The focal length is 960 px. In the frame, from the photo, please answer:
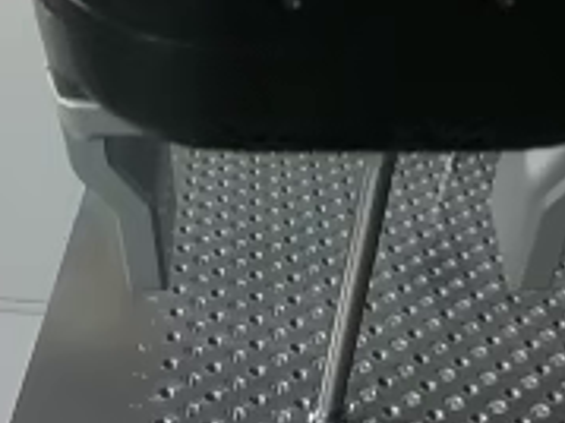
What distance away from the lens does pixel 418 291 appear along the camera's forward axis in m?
0.515

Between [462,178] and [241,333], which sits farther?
[462,178]

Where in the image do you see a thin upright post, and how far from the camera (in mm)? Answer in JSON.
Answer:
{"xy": [351, 288], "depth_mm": 377}

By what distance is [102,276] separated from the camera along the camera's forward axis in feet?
1.603

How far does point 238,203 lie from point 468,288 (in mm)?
145

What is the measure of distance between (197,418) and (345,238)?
0.592ft

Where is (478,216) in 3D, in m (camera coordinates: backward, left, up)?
(-0.599, -0.122, -0.003)

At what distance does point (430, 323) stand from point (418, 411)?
0.074 meters

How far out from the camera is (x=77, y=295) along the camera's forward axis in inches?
18.63

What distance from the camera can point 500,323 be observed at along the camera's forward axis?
0.500 m

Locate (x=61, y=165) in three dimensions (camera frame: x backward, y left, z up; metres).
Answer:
(-1.395, 0.323, 0.067)

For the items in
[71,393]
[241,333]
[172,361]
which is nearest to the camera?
[71,393]

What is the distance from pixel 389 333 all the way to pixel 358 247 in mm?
123

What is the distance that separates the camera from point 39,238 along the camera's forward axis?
145.7 cm

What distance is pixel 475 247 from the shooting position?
565 millimetres

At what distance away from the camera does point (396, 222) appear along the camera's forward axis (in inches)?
22.84

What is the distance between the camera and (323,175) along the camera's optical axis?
2.038 feet

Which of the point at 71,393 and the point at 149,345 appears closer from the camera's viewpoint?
the point at 71,393
